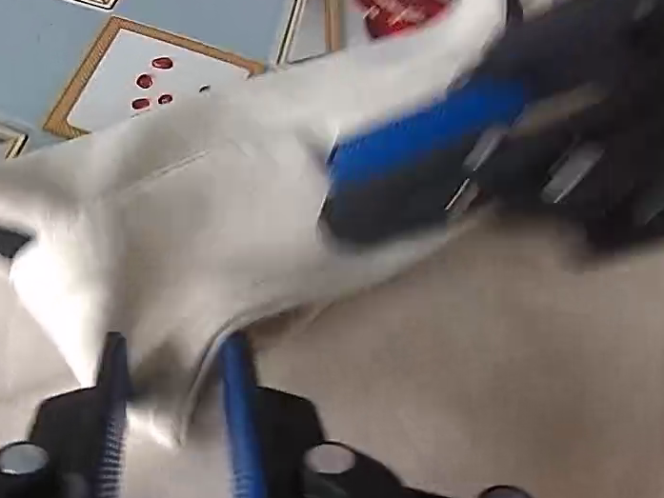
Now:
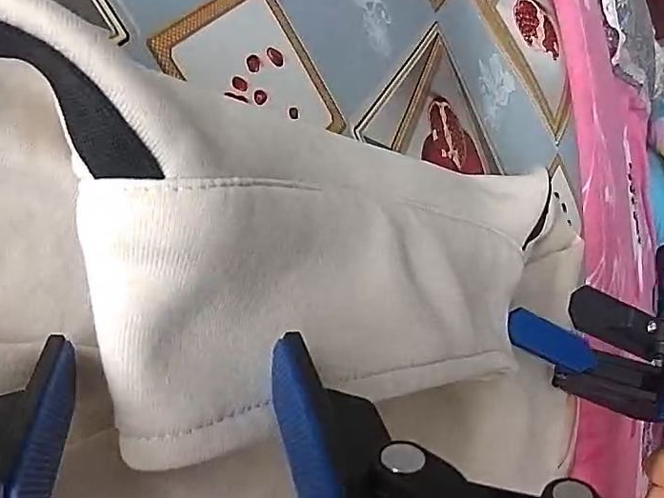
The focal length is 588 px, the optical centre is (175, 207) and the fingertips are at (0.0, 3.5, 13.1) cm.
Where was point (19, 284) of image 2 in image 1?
[26, 345]
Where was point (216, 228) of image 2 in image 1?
[100, 248]
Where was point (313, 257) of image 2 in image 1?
[217, 216]
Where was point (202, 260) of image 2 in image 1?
[107, 277]
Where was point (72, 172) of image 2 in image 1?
out of view
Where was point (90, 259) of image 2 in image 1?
[41, 316]
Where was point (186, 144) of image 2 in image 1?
[37, 207]
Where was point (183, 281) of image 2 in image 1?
[102, 300]
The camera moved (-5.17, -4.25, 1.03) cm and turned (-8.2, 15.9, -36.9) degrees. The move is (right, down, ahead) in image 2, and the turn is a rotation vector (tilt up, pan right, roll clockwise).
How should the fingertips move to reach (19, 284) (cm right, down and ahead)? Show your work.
In image 1: (26, 345)
Lens distortion: small
Corrected for the turn = (26, 345) rotated by (8.2, -15.9, 36.9) degrees = (-187, 91)
Parallax in x = -187 - 19 = -206 px
Pixels from centre = -187 - 175 = -362 px
Depth = (focal length · move right - pixels from centre · move ahead) / parallax = (588 · (-5.17) - (-362) · 1.03) / (-206) = (-3039.96 - (-372.86)) / (-206) = -2667.1 / (-206) = 12.9 cm
Right of the camera = (x - centre x) · depth / focal length = (19 - 175) · 12.9 / 588 = -3.4 cm
Down from the camera = (y - centre y) · depth / focal length = (284 - 207) · 12.9 / 588 = 1.7 cm
From the fingertips = (right, down, depth) - fingertips = (-3.4, 1.7, 12.9) - (0.0, 3.5, 13.1) = (-3.4, -1.8, -0.2) cm
Between the fingers? maybe
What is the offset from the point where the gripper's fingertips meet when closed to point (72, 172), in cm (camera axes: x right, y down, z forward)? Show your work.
In image 1: out of view, so can't triangulate
Depth ≈ 13.4 cm
Right of the camera = (x - centre x) · depth / focal length = (72 - 175) · 13.4 / 588 = -2.3 cm
Down from the camera = (y - centre y) · depth / focal length = (172 - 207) · 13.4 / 588 = -0.8 cm
From the fingertips = (right, down, depth) - fingertips = (-2.3, -0.8, 13.4) - (0.0, 3.5, 13.1) = (-2.3, -4.3, 0.3) cm
Between the fingers? no
